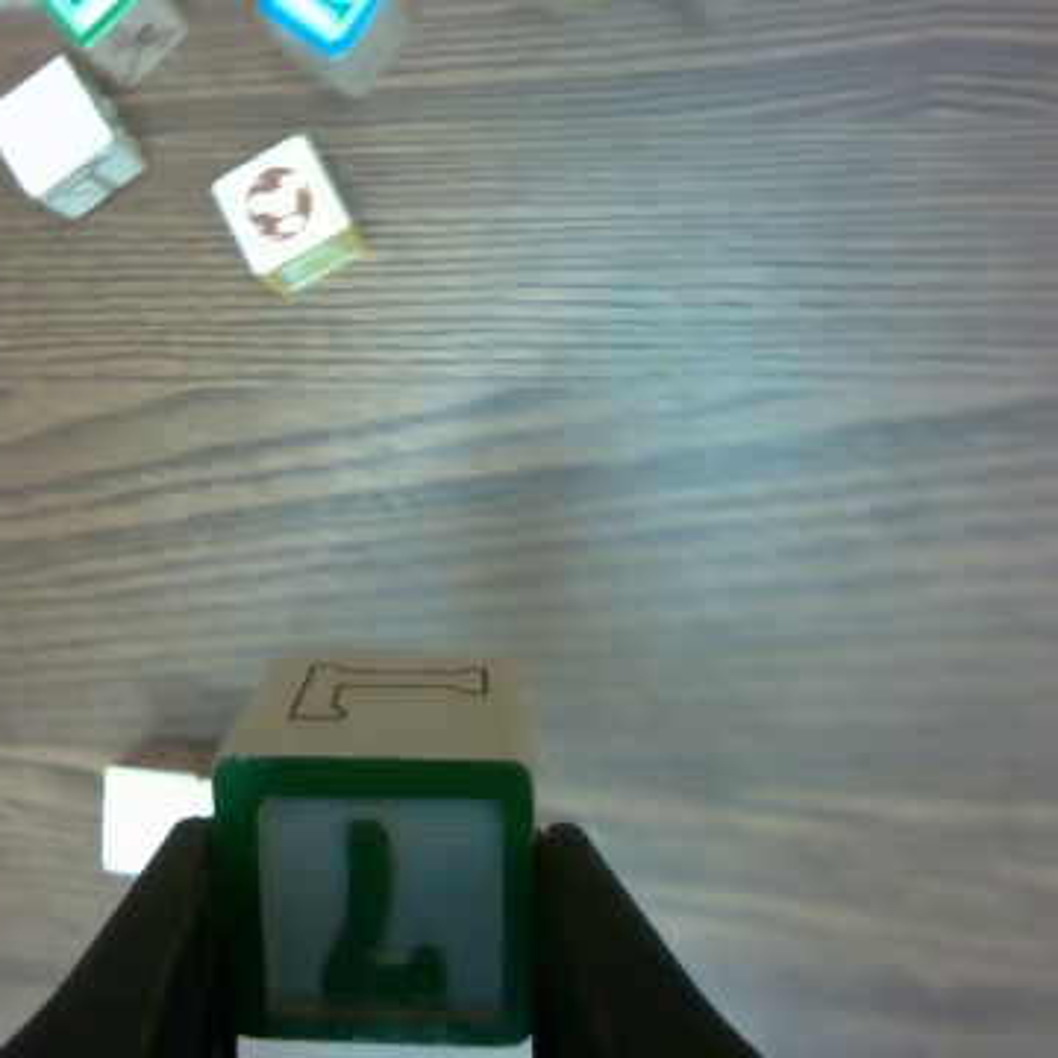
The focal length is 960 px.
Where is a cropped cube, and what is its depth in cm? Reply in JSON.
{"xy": [374, 774], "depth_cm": 8.1}
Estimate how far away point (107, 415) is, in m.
0.311
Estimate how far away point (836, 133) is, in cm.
27.8
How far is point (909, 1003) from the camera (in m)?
0.279
